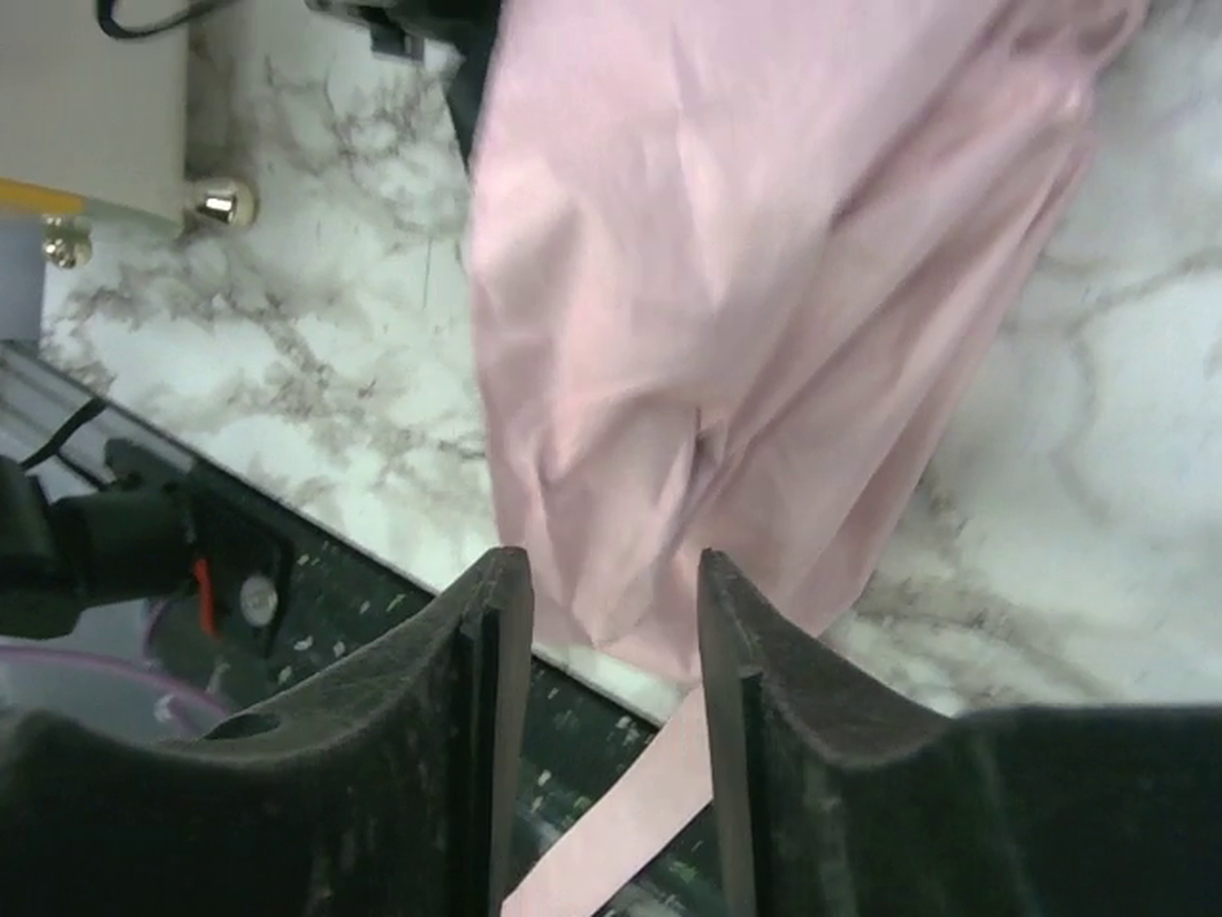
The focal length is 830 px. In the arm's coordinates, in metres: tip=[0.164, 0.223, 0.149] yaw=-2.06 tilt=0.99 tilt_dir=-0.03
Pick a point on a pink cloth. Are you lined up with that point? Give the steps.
Pink cloth: pixel (776, 170)
Going straight down, the gripper lands at: (794, 530)
Offset right in the picture ≈ 0.023 m (measured in the arm's xy plane; from this camera angle, the point appears left of the landing spot)
Offset up in the picture ≈ 0.072 m
Picture right, in the arm's axes = (cos(yaw), sin(yaw)) = (cos(-2.06), sin(-2.06)) = (-0.470, -0.883)
Picture up, in the arm's axes = (-sin(yaw), cos(yaw)) = (0.883, -0.470)
Move = offset right × picture right + offset up × picture up = 0.023 × (-0.470, -0.883) + 0.072 × (0.883, -0.470) = (0.053, -0.054) m
New position = tip + move = (0.164, 0.223) + (0.053, -0.054) = (0.217, 0.169) m
Distance to move = √(0.053² + (-0.054)²) = 0.076 m
Lined up (within 0.02 m)? 0.076 ≥ 0.02, so no
